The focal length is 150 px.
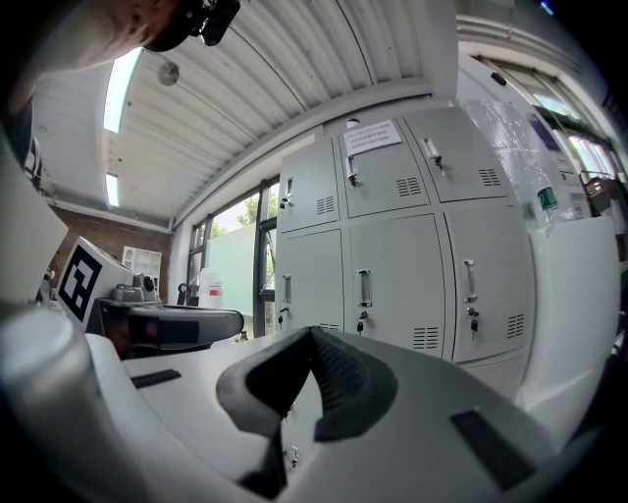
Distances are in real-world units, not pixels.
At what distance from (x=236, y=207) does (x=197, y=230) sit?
1586 millimetres

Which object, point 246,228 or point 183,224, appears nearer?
point 246,228

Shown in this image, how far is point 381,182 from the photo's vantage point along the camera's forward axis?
44.5 cm

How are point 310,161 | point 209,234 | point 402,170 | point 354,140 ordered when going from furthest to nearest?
point 209,234 → point 310,161 → point 354,140 → point 402,170

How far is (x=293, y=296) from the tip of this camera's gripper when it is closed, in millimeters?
447

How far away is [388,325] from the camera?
367 mm

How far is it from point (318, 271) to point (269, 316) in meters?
1.452

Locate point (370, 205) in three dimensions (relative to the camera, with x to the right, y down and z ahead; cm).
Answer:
(18.3, -15.2, 45.2)

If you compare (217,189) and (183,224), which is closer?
(217,189)

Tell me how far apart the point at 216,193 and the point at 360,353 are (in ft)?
8.914

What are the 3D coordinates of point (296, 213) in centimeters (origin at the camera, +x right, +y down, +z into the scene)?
(-7.0, -15.9, 59.3)

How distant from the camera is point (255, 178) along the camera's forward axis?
5.953ft

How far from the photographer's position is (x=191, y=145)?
1.358m

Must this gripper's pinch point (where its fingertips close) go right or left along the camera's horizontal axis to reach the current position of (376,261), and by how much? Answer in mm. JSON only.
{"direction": "right", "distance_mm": 190}

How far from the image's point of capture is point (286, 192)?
2.123ft

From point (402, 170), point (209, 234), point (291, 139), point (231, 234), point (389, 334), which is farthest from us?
point (209, 234)

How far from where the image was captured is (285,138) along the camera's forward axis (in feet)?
4.481

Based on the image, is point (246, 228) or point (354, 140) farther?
point (246, 228)

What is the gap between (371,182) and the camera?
1.516ft

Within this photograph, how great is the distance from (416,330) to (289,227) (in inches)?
22.03

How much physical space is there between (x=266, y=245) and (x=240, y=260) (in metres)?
0.497

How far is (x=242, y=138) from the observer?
1459 millimetres

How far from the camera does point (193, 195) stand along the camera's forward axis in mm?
2360

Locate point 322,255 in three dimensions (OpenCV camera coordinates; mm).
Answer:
(29, 11, 506)

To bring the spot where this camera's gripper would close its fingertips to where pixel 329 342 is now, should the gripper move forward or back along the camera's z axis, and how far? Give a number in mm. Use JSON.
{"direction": "back", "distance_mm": 24}

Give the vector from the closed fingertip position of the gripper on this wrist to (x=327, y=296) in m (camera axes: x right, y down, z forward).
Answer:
(0.050, 0.090, 0.367)

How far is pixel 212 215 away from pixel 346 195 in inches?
120.35
